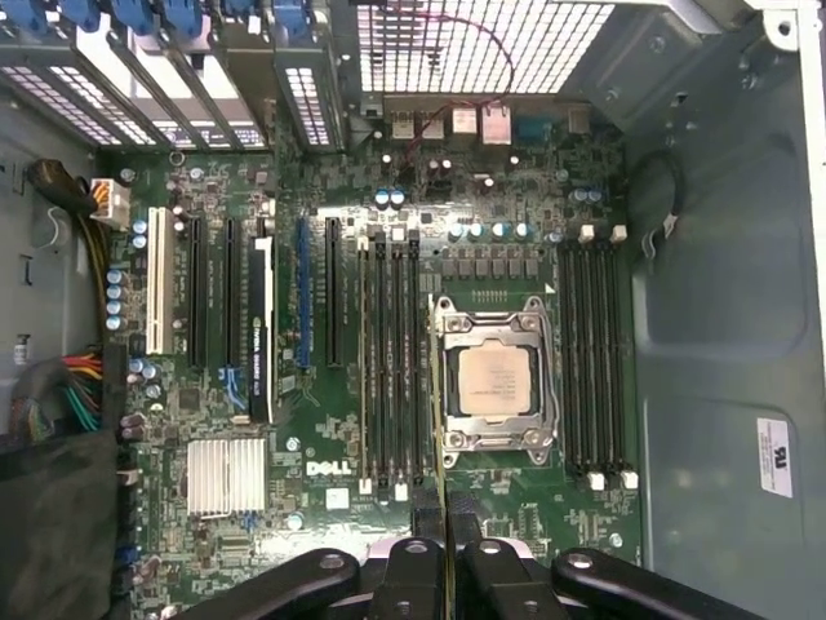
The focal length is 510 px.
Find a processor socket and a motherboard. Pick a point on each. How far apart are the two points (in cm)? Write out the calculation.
Processor socket: at (494, 354), depth ≈ 30.9 cm
Motherboard: at (374, 326), depth ≈ 31.2 cm
Offset in the image plane ≈ 7.5 cm
Depth offset = 31.2 − 30.9 = 0.3 cm
Straight-line distance = √(offset in the image plane² + depth offset²) = √(7.5² + 0.3²) = 7.5 cm
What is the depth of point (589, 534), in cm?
31.2
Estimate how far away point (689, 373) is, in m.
0.27
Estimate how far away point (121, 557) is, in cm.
28.9
